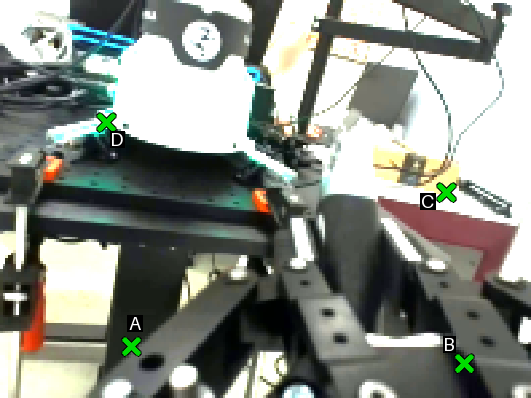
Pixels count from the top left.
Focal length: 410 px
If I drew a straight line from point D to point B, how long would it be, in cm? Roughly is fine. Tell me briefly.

Roughly 43 cm.

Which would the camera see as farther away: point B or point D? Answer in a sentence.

Point D is the farther one.

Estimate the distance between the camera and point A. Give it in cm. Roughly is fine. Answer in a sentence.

I'd estimate 45 cm.

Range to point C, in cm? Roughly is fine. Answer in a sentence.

That's 161 cm.

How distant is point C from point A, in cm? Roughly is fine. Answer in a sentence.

The distance is about 146 cm.

